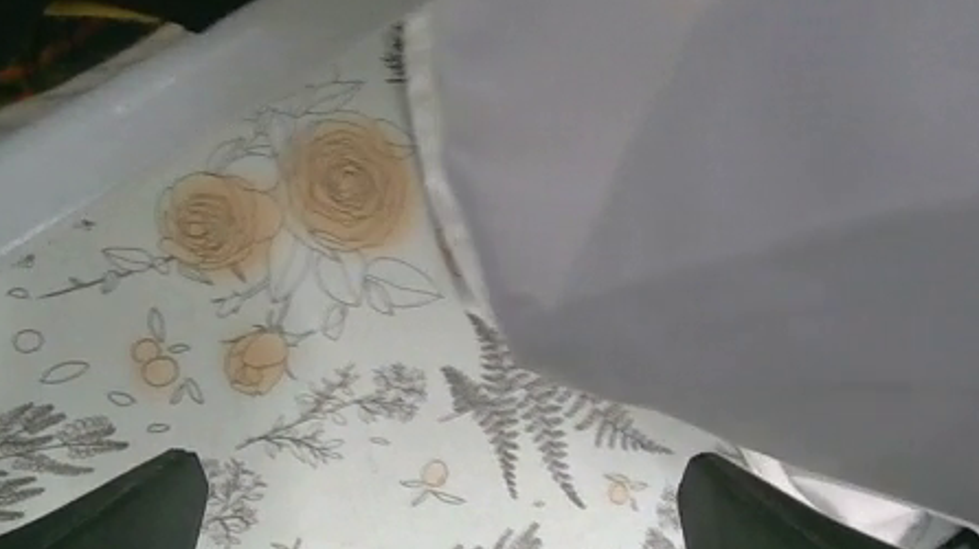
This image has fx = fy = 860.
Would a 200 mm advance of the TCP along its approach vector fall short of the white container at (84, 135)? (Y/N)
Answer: N
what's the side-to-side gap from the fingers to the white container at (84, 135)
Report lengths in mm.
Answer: 89 mm left
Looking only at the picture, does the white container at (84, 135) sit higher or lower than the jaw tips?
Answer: higher
